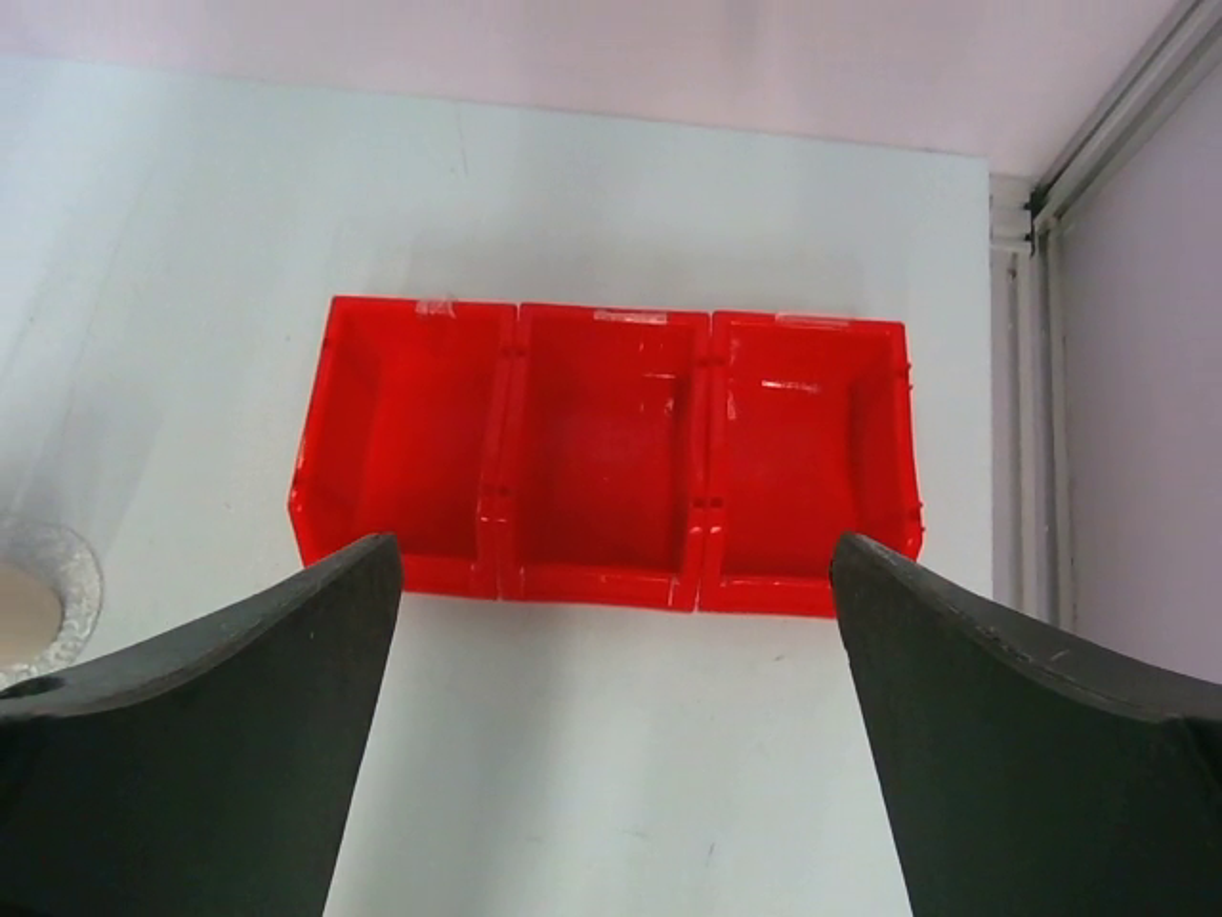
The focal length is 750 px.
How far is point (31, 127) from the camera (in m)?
0.617
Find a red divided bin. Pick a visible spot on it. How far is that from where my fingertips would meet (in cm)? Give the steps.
Where the fingertips would meet: at (613, 548), depth ≈ 14.9 cm
Red divided bin: at (562, 453), depth ≈ 51.5 cm
Ahead = object depth − fingertip depth = 51.5 − 14.9 = 36.6 cm
Right of the fingertips ≈ -3.8 cm
Down from the fingertips ≈ -2.4 cm
Total distance = √(ahead² + right² + down²) = √(36.6² + (-3.8)² + (-2.4)²) = 36.9 cm
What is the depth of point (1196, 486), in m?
0.420
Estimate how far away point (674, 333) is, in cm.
47.1
